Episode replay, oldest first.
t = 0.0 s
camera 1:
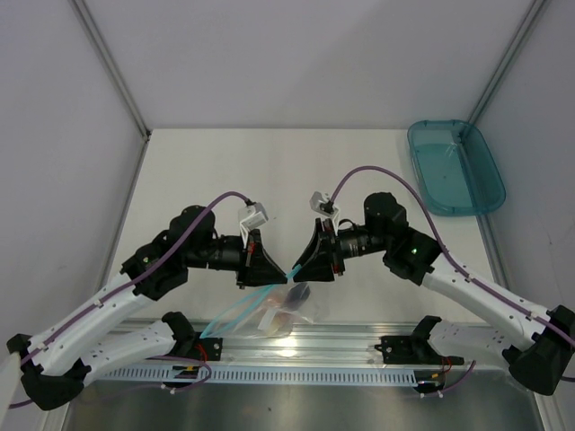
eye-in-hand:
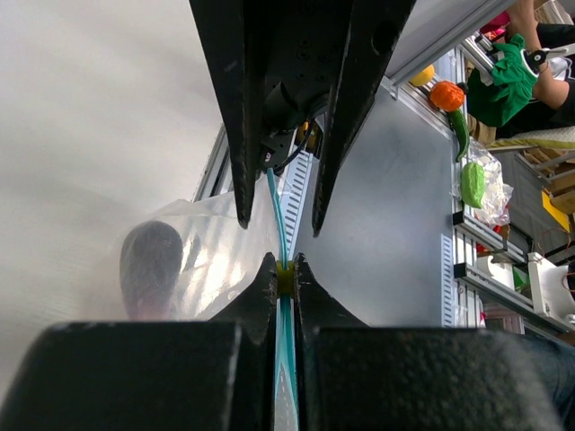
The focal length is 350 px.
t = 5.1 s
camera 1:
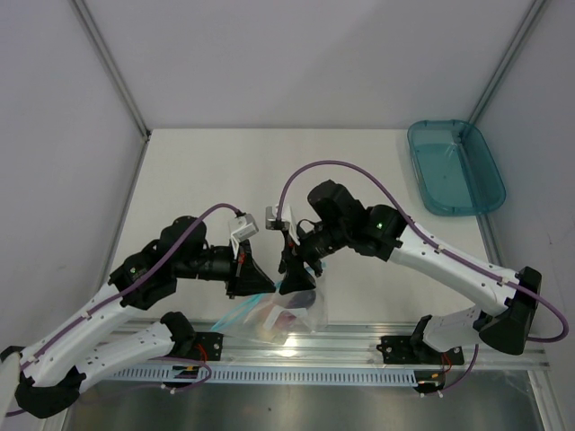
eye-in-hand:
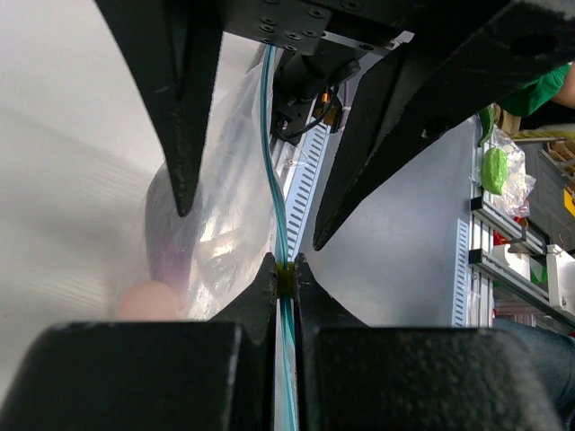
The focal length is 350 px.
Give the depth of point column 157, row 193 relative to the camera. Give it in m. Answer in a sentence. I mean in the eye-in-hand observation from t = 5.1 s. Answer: Point column 157, row 193 appears at a camera distance of 0.383m.
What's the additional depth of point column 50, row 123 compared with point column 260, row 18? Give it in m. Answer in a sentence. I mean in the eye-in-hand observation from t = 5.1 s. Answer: How much farther point column 50, row 123 is than point column 260, row 18 from the camera: 0.241m.
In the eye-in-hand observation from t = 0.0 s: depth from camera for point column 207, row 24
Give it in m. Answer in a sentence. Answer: Point column 207, row 24 sits 0.116m from the camera.
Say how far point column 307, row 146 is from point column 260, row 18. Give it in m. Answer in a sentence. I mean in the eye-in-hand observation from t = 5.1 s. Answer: The real-world distance between point column 307, row 146 and point column 260, row 18 is approximately 0.423m.
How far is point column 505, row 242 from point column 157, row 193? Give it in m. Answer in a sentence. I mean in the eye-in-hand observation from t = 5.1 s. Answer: A string stretched from point column 505, row 242 to point column 157, row 193 would measure 0.747m.
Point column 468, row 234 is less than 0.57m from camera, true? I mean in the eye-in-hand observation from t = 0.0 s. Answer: No.
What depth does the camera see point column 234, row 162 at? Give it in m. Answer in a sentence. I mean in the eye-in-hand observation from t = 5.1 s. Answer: The camera is separated from point column 234, row 162 by 0.454m.
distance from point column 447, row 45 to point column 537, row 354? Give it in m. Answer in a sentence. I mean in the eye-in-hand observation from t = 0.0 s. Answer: A string stretched from point column 447, row 45 to point column 537, row 354 would measure 0.719m.
